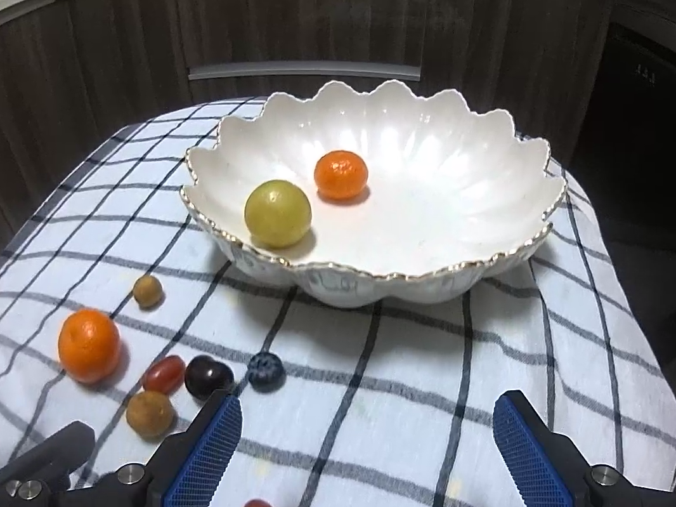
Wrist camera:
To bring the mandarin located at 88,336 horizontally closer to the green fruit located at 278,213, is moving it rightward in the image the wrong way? no
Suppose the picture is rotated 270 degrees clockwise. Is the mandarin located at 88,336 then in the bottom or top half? bottom
